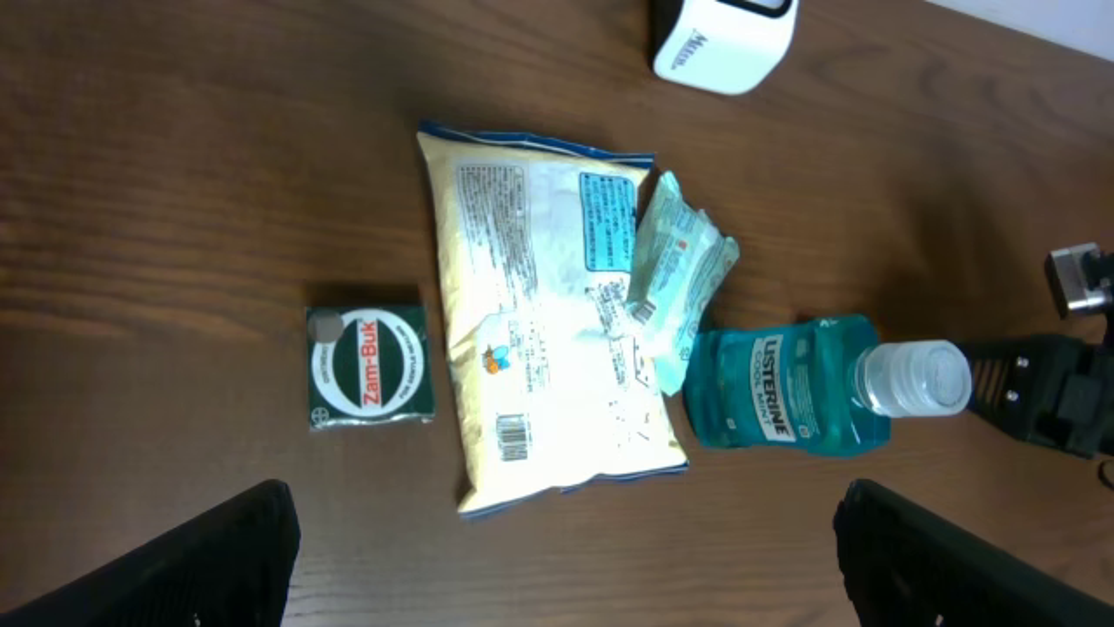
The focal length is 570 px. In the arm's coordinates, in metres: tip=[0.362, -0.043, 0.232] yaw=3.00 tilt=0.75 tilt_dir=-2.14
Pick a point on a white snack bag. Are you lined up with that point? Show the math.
White snack bag: at (535, 194)
Where the gripper would land, going straight down: (403, 456)
Error right in the image ≈ 0.050 m
Error up in the image ≈ 0.136 m
Image right, in the arm's axes = (cos(yaw), sin(yaw)) = (cos(3.00), sin(3.00)) = (-0.990, 0.141)
Image up, in the arm's axes = (-sin(yaw), cos(yaw)) = (-0.141, -0.990)
Move = error right × image right + error up × image up = 0.050 × (-0.990, 0.141) + 0.136 × (-0.141, -0.990) = (-0.069, -0.128) m
Target = tip + move = (0.362, -0.043) + (-0.069, -0.128) = (0.293, -0.171) m
Length of the move = √((-0.069)² + (-0.128)²) = 0.145 m
Lined up (within 0.02 m)? 0.145 ≥ 0.02, so no
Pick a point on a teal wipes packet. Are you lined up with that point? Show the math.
Teal wipes packet: at (686, 255)
Where the gripper would land, going straight down: (403, 456)
Error right in the image ≈ 0.162 m
Error up in the image ≈ 0.126 m
Image right, in the arm's axes = (cos(yaw), sin(yaw)) = (cos(3.00), sin(3.00)) = (-0.990, 0.141)
Image up, in the arm's axes = (-sin(yaw), cos(yaw)) = (-0.141, -0.990)
Move = error right × image right + error up × image up = 0.162 × (-0.990, 0.141) + 0.126 × (-0.141, -0.990) = (-0.178, -0.102) m
Target = tip + move = (0.362, -0.043) + (-0.178, -0.102) = (0.184, -0.145) m
Length of the move = √((-0.178)² + (-0.102)²) = 0.205 m
Lined up (within 0.02 m)? 0.205 ≥ 0.02, so no
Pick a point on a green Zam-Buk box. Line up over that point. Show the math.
Green Zam-Buk box: at (369, 342)
Where the gripper would land, going straight down: (403, 456)
Error right in the image ≈ -0.024 m
Error up in the image ≈ 0.059 m
Image right, in the arm's axes = (cos(yaw), sin(yaw)) = (cos(3.00), sin(3.00)) = (-0.990, 0.141)
Image up, in the arm's axes = (-sin(yaw), cos(yaw)) = (-0.141, -0.990)
Move = error right × image right + error up × image up = -0.024 × (-0.990, 0.141) + 0.059 × (-0.141, -0.990) = (0.015, -0.062) m
Target = tip + move = (0.362, -0.043) + (0.015, -0.062) = (0.377, -0.105) m
Length of the move = √(0.015² + (-0.062)²) = 0.064 m
Lined up already (within 0.02 m)? 0.064 ≥ 0.02, so no
